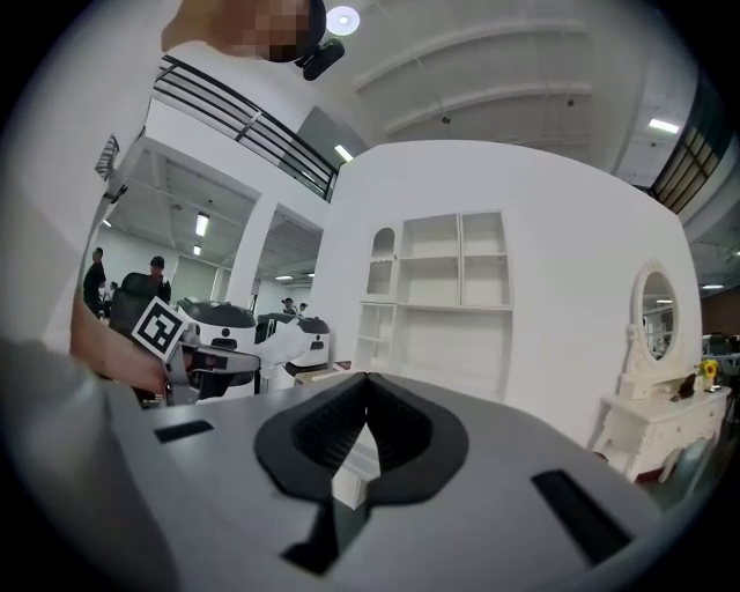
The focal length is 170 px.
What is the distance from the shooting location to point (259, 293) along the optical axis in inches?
272.43

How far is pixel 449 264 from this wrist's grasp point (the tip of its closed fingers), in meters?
1.196

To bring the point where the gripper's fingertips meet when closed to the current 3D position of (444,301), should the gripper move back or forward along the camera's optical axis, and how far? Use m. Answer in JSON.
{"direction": "forward", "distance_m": 1.099}

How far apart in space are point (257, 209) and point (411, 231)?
1.718m

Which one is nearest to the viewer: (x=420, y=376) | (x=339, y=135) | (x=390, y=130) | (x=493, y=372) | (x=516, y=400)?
(x=516, y=400)

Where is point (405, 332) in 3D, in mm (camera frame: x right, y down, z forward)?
(262, 315, 1281)

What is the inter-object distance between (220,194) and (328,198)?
1.676 m

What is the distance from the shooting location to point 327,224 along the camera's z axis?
7.870ft

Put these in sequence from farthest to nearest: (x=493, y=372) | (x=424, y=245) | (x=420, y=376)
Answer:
(x=424, y=245)
(x=420, y=376)
(x=493, y=372)

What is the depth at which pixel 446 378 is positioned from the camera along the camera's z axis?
3.453 feet

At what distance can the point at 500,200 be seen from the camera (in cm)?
108.9

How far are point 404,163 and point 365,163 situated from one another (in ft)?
2.526

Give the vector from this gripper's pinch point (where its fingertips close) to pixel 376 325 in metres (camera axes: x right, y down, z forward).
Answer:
(0.056, 0.238, 1.329)

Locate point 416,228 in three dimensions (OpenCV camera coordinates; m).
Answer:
(0.366, -0.493, 1.312)

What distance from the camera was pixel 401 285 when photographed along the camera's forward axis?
47.73 inches

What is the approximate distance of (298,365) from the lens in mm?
1297

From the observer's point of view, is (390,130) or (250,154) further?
(390,130)

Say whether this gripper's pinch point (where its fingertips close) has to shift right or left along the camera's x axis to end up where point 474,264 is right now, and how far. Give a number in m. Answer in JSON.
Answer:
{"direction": "right", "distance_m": 0.699}

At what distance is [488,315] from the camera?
3.416ft

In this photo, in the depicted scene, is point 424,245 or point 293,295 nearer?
point 424,245

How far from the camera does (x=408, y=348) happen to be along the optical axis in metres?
1.293

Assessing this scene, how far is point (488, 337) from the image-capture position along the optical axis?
1.010m

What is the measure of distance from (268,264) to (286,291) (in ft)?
6.074

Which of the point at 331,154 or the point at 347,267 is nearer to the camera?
the point at 347,267

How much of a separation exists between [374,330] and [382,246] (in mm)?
668

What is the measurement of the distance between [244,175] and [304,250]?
7.278 feet

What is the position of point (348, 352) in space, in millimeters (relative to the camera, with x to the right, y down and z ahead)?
(-212, 595, 1627)
